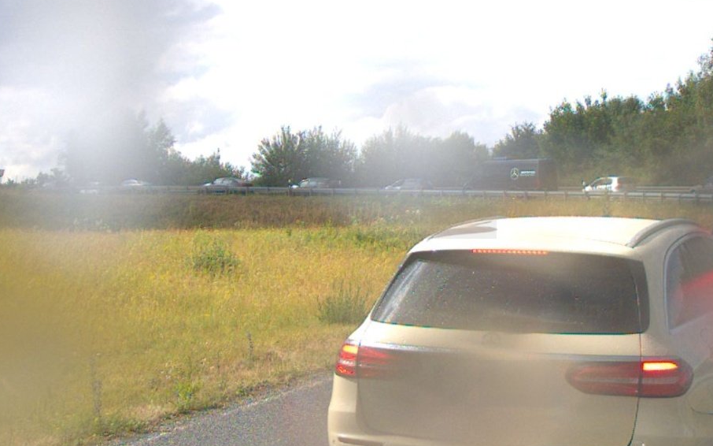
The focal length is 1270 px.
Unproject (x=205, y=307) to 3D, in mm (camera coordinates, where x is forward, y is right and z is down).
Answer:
(20184, -2410, 1287)

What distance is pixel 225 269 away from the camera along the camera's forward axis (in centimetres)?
2584

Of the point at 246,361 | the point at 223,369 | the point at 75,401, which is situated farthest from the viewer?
the point at 246,361

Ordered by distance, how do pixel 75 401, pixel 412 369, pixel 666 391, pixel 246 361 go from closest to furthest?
pixel 666 391, pixel 412 369, pixel 75 401, pixel 246 361

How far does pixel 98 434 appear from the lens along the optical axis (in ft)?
29.0

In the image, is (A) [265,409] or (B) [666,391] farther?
(A) [265,409]

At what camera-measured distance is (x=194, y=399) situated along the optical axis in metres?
9.85

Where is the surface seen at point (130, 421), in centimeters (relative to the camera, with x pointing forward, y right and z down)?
(911, -163, 136)

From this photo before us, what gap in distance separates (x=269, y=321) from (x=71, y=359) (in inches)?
177

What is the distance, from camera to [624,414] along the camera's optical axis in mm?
5294

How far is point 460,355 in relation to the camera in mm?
5546

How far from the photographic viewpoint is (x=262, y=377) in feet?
37.8

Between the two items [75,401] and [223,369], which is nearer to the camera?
[75,401]

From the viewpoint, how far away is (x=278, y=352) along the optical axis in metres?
13.9

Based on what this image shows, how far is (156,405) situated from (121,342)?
470 centimetres

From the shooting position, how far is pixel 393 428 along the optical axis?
549 cm

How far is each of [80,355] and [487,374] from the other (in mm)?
8935

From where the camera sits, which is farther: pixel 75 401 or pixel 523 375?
pixel 75 401

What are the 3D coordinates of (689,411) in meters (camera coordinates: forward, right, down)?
(5.29, 1.38, 0.74)

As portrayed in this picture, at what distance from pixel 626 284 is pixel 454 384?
0.85 m

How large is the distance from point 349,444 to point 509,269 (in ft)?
3.38

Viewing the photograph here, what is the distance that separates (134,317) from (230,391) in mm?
7159

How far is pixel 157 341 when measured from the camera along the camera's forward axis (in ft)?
49.4
